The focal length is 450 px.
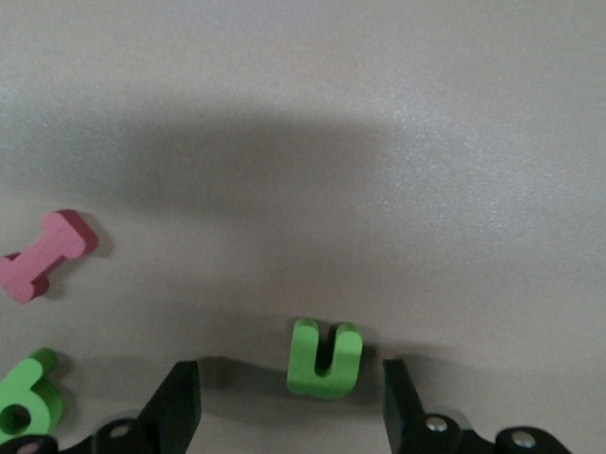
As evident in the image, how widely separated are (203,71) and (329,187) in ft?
0.181

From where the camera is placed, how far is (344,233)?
0.149m

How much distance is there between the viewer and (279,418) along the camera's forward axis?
0.160 metres

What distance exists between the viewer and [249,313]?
0.154 meters

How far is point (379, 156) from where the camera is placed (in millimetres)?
145

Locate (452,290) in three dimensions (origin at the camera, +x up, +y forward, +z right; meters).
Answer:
(-0.021, 0.150, 0.051)

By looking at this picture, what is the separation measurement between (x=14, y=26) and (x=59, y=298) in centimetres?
9.0

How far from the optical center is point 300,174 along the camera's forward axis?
5.79 inches

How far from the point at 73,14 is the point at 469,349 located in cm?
17.1

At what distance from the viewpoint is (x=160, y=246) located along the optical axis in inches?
6.00

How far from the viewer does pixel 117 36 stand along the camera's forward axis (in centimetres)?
14.3

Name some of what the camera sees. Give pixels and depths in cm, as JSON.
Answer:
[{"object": "dark red squiggle", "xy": [44, 255], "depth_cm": 14.7}]

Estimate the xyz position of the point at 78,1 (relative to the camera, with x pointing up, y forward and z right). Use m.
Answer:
(0.072, 0.142, -0.071)

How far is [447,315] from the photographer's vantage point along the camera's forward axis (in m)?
0.152

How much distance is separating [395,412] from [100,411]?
0.104m
